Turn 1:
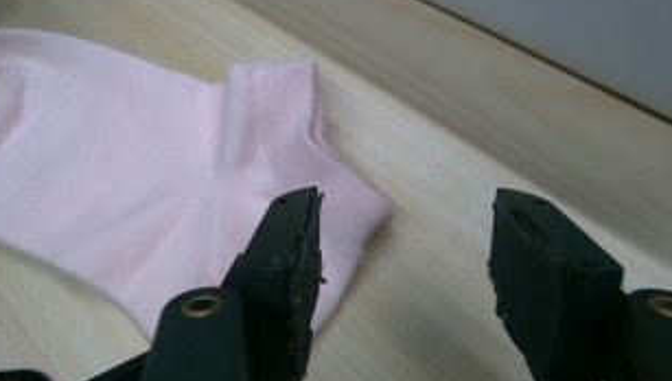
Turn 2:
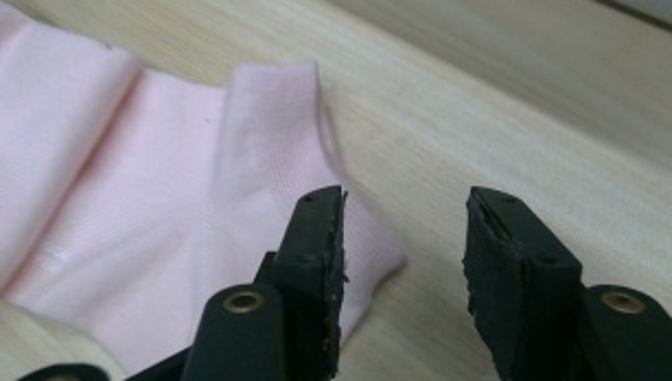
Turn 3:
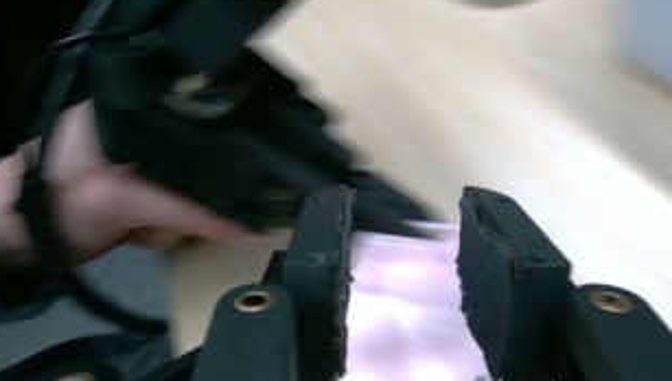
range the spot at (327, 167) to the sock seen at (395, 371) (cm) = 8
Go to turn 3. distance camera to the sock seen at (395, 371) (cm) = 18
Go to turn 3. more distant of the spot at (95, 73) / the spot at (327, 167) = spot at (327, 167)
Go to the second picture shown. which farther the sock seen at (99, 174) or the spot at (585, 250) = sock seen at (99, 174)
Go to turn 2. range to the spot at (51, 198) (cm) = 15
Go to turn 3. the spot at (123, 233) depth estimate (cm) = 20
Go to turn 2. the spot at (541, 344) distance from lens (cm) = 7
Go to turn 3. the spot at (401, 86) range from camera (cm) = 28
